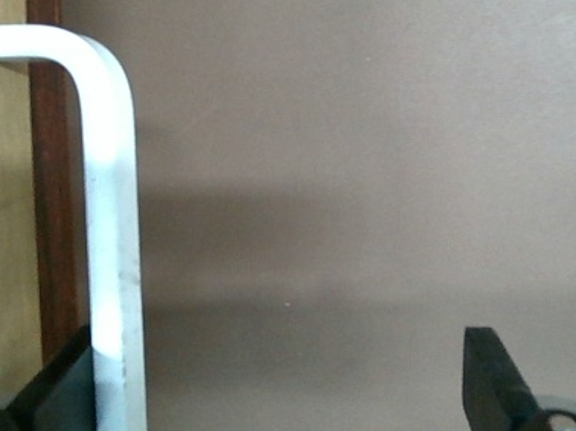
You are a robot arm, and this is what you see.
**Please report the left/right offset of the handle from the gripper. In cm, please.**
4.0 centimeters left

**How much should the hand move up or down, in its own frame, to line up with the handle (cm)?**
7.9 centimeters up

